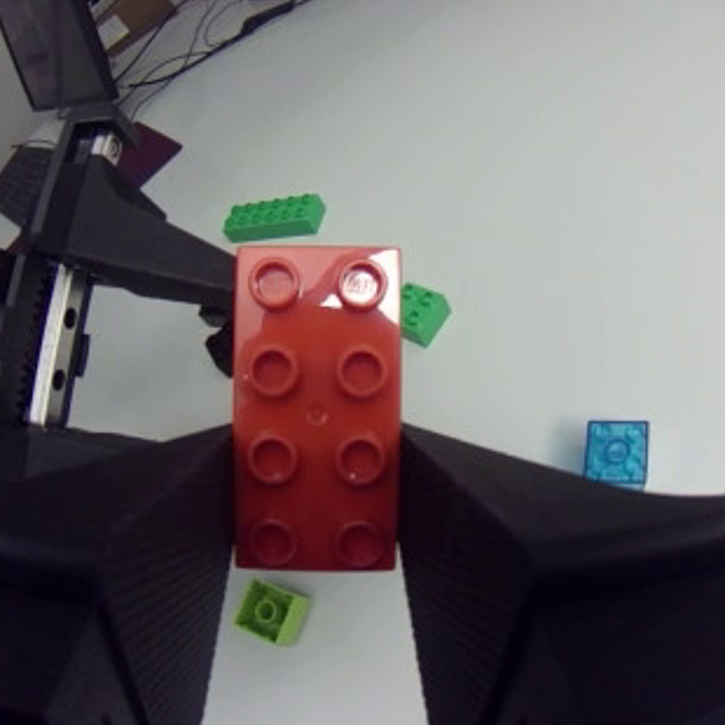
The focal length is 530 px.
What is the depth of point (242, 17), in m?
0.999
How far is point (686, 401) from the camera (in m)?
0.238
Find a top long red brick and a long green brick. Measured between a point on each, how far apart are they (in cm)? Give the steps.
Top long red brick: pixel (316, 403), depth ~ 9.5 cm
Long green brick: pixel (277, 211), depth ~ 46.9 cm
Gap across the image ~ 10.2 cm
Depth gap = 46.9 - 9.5 = 37.4 cm
Straight-line distance = sqrt(gap across the image**2 + depth gap**2) = sqrt(10.2**2 + 37.4**2) = 38.8 cm
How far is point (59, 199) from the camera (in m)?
0.145
